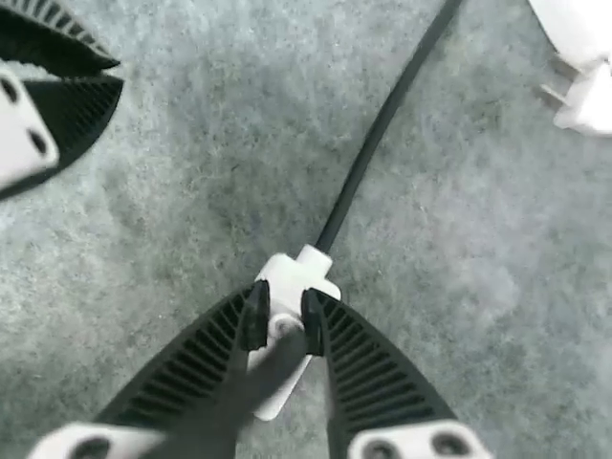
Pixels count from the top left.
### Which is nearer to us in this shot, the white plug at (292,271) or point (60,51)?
point (60,51)

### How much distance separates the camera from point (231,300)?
11.2 cm

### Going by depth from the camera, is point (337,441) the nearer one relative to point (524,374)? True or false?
true

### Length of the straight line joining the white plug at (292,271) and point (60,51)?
9.1 cm

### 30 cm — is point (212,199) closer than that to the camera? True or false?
true

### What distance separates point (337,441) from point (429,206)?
10.2 cm

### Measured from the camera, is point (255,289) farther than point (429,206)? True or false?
false

